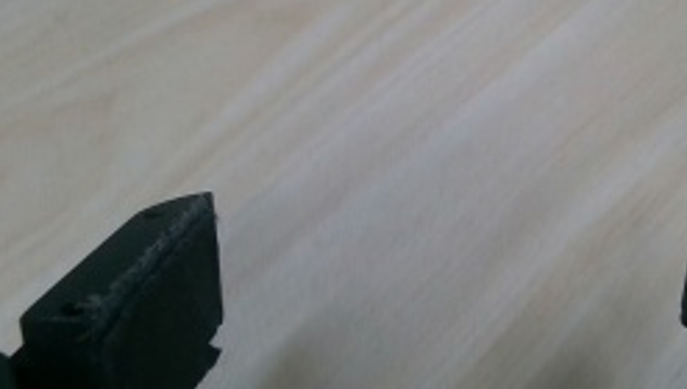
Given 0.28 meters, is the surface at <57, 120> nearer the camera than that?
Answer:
Yes.
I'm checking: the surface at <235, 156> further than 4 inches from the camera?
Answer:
Yes.
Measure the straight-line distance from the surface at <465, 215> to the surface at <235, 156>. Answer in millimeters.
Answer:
56
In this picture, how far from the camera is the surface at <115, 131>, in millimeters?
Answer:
153
